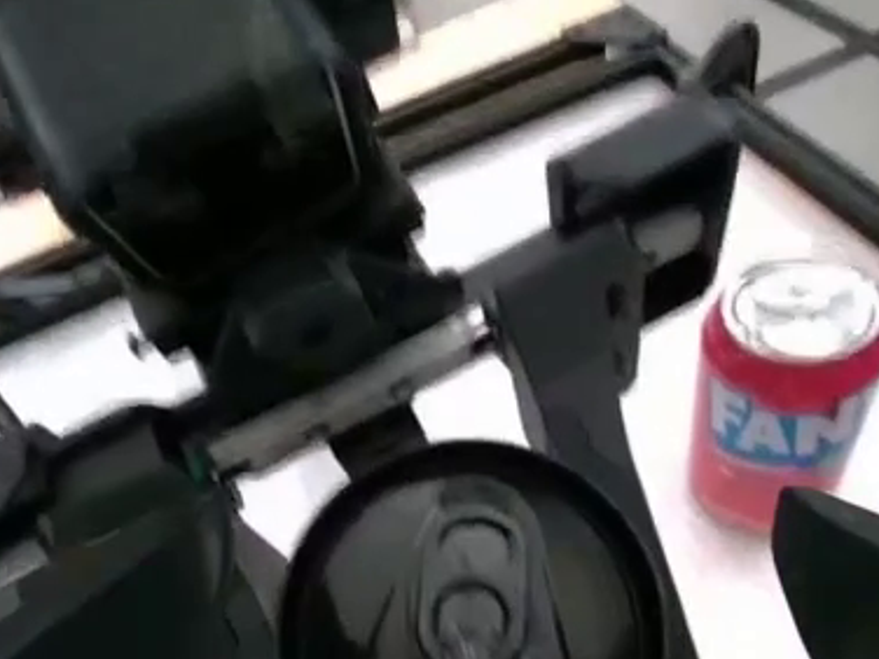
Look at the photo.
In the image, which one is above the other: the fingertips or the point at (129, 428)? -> the point at (129, 428)
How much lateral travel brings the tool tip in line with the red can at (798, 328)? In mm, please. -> 116 millimeters right
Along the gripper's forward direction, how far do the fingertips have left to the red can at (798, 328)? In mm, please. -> 161 millimeters
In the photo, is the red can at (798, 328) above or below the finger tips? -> above
